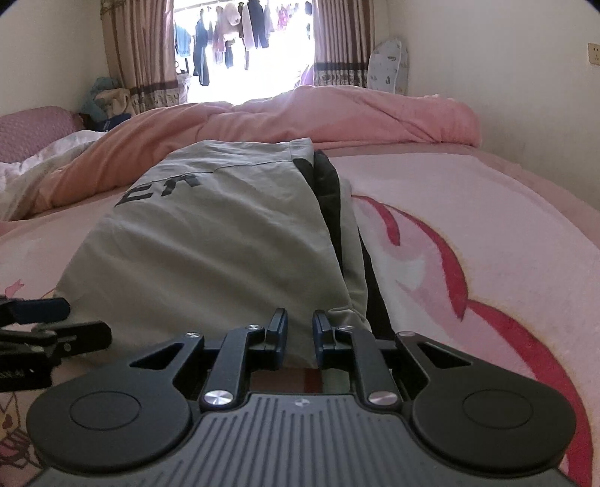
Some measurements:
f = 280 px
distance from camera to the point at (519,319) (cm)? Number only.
16.1
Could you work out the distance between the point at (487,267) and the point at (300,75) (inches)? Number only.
114.0
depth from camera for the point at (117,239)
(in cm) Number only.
17.4
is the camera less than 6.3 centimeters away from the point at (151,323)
nope
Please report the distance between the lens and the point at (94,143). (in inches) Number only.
22.8
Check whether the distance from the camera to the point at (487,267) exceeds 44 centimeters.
nope
